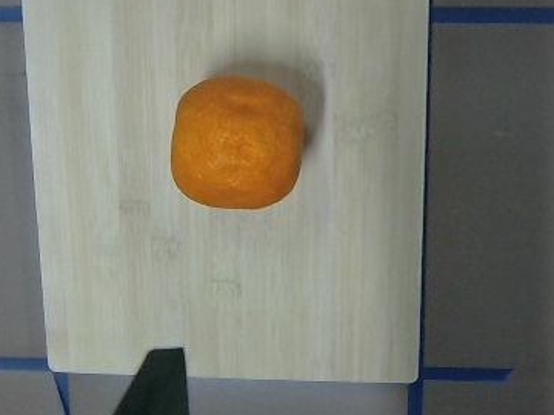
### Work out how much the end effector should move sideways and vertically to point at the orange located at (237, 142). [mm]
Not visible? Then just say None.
Needs 64 mm left and 21 mm up to point at the orange located at (237, 142).

